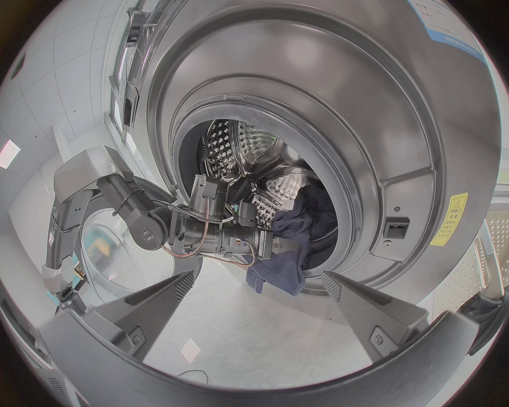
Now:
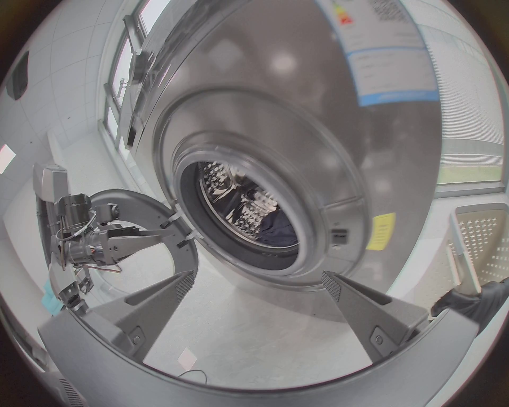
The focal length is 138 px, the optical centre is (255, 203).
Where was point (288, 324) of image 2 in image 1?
[298, 327]
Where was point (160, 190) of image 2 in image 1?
[159, 174]
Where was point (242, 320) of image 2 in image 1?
[248, 319]
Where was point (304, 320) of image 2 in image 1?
[317, 323]
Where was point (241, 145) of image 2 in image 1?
[266, 88]
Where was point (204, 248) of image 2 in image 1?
hidden
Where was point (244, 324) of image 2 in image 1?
[250, 324]
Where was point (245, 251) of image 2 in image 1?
hidden
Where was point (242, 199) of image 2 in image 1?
[253, 189]
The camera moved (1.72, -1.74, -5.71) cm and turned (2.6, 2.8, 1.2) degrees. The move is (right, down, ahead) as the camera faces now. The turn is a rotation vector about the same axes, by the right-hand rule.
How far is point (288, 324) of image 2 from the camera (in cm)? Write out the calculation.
Match in image 1: (298, 327)
Lens distortion: too large to triangulate
Estimated depth ≈ 40.8 cm
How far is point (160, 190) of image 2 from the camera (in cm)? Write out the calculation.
Match in image 1: (159, 174)
Lens distortion: too large to triangulate
Estimated depth ≈ 34.6 cm
